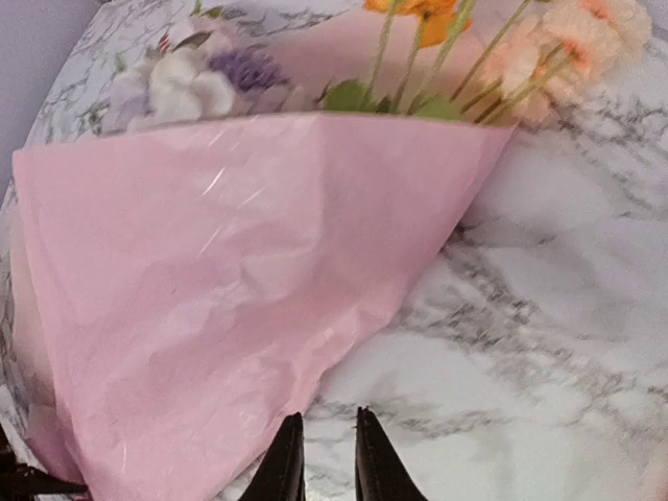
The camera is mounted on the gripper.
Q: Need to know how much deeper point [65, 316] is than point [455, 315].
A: about 57 mm
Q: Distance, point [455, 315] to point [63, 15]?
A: about 779 mm
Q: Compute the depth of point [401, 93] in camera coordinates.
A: about 208 mm
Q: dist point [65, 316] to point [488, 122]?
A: about 328 mm
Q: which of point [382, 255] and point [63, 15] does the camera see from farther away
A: point [63, 15]
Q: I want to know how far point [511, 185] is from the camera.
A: about 174 mm
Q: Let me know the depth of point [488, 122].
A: about 183 mm
